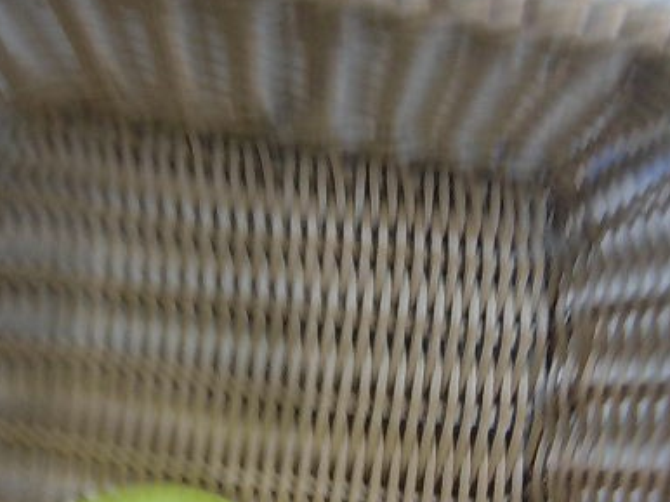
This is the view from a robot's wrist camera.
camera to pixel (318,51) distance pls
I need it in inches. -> 8.3
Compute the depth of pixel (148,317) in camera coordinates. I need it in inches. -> 9.3
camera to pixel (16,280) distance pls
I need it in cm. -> 23.2
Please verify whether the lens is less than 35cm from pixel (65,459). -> Yes.
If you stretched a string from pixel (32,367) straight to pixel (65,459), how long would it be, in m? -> 0.028
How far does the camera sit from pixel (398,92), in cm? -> 22.2
